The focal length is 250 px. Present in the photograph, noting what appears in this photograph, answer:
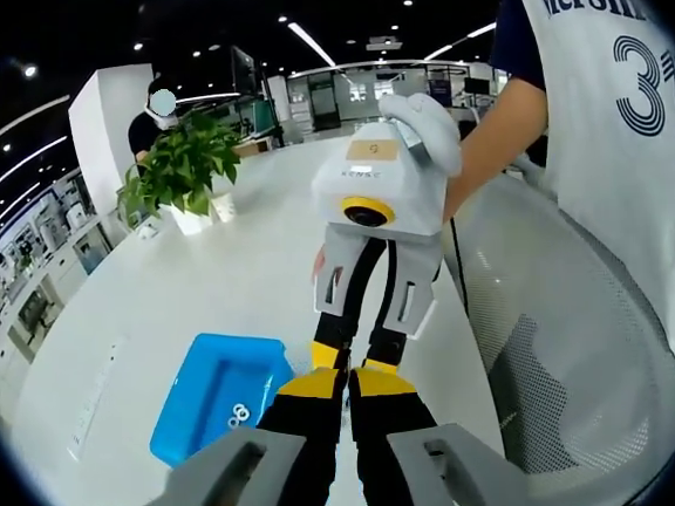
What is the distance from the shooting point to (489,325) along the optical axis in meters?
0.263

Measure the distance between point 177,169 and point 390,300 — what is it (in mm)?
554

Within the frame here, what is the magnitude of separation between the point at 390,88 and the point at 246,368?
6.278m

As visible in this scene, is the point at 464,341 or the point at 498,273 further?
the point at 498,273

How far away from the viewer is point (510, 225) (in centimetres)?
27.1

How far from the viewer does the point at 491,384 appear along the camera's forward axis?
0.207m

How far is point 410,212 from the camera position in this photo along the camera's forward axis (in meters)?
0.116

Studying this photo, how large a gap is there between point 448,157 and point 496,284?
0.248 meters

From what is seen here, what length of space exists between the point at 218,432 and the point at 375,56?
6488 millimetres

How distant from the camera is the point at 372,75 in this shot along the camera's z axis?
4763 millimetres

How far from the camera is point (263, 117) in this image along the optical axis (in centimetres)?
152.4

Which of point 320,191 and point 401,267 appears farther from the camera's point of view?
point 401,267

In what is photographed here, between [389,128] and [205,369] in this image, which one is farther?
[205,369]

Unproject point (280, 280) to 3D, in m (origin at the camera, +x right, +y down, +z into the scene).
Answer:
(-0.095, 0.046, 0.406)

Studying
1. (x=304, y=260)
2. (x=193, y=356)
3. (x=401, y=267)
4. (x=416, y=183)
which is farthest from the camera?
(x=304, y=260)

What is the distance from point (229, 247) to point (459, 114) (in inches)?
205.85

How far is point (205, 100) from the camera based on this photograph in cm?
423.5

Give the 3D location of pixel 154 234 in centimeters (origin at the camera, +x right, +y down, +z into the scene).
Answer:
(-67.7, -7.1, 73.1)

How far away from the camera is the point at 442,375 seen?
22.4cm

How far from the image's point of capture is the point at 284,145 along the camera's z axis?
5.717ft

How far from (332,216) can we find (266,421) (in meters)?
0.108

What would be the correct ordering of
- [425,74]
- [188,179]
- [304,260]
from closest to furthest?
[304,260], [188,179], [425,74]

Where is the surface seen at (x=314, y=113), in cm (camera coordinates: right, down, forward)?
(-58.9, -350.2, 548.7)
